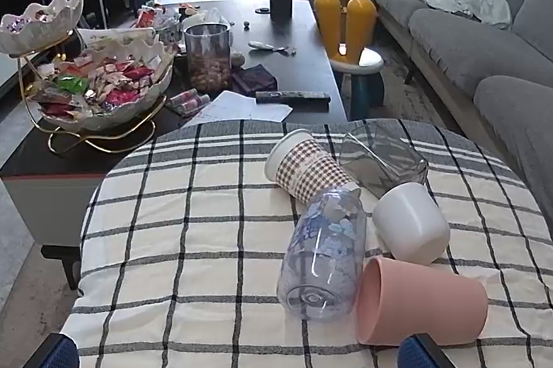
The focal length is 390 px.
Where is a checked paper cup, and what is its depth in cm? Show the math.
Pixel: (309, 172)
Opposite edges: (287, 192), (328, 153)
Size in pixels = √((328 - 287)² + (192 - 153)²) = 57 px
Actual size ≈ 6.3 cm
Distance = focal length · actual size / size in pixels = 390 · 6.3 / 57 = 43.1 cm
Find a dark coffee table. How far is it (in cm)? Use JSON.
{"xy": [314, 64], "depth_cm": 94.3}
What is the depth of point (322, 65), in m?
0.941
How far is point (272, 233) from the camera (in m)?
0.416
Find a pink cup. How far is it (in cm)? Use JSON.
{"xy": [422, 302], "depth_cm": 27.4}
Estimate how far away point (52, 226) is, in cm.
77.3
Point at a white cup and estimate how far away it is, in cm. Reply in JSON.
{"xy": [411, 223], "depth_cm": 34.5}
